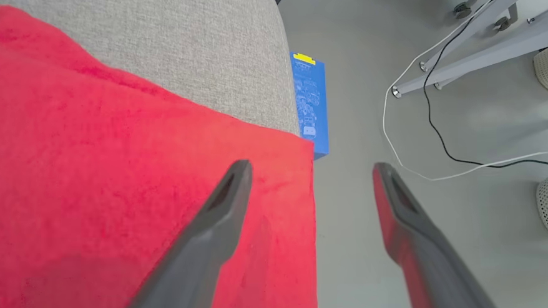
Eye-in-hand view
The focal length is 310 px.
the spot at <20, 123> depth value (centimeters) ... 17.0
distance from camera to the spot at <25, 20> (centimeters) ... 18.4
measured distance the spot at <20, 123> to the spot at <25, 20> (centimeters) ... 6.5
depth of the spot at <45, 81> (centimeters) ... 18.0
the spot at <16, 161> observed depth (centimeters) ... 16.6
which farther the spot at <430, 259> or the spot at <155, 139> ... spot at <155, 139>
